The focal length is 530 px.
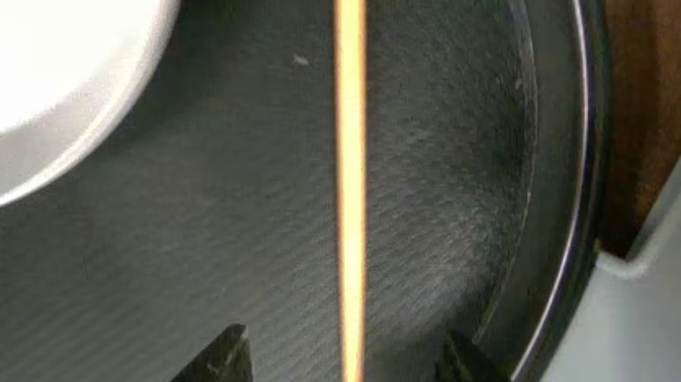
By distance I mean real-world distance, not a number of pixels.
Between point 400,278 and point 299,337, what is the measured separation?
46 mm

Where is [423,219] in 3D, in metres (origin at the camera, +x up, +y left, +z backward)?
(-0.011, -0.031, -0.201)

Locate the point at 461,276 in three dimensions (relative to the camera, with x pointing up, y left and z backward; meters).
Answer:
(-0.033, -0.046, -0.206)

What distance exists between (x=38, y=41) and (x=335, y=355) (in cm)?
15.9

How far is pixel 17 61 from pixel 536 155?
0.623 ft

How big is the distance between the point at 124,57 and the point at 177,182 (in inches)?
1.87

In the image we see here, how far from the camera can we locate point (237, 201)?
0.649ft

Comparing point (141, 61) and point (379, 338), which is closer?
point (141, 61)

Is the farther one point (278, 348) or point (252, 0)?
point (278, 348)

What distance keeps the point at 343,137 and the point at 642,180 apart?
11.5 centimetres

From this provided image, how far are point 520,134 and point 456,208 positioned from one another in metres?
0.04

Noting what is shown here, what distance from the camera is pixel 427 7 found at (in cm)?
18.5

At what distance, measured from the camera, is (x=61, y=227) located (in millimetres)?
198

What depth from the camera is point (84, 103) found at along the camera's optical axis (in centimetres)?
18.2

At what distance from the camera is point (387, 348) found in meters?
0.21

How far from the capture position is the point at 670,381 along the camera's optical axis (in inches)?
5.70

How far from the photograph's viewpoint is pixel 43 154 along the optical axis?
0.18m

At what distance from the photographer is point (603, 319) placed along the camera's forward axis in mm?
173

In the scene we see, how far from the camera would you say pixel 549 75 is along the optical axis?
0.19 metres

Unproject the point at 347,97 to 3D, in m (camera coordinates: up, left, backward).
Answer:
(0.034, -0.002, -0.190)
